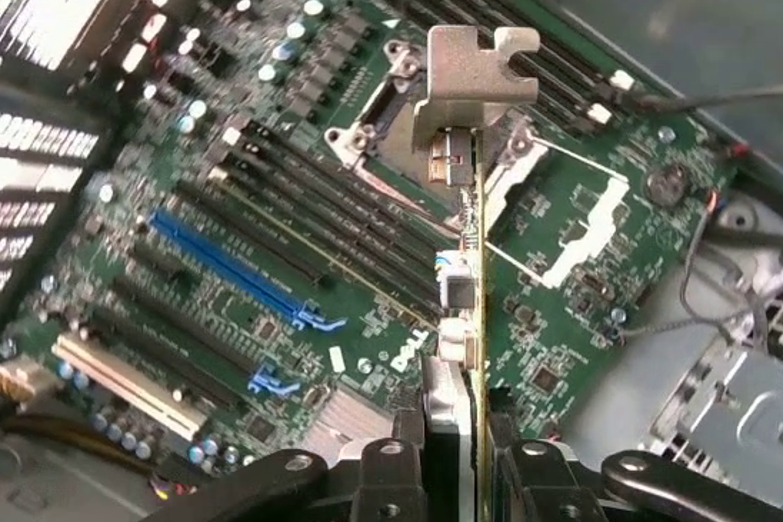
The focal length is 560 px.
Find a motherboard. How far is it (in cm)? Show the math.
Position in the image: (236, 306)
Opposite edges: (145, 97), (579, 399)
Apparent size = sqrt((579 - 145)^2 + (399 - 97)^2) = 529 px
Real size ≈ 28.5 cm
Depth = focal length * real size / apparent size = 560 * 28.5 / 529 = 30.2 cm
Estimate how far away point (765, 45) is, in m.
0.215
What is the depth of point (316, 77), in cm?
28.9
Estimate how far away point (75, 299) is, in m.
0.300
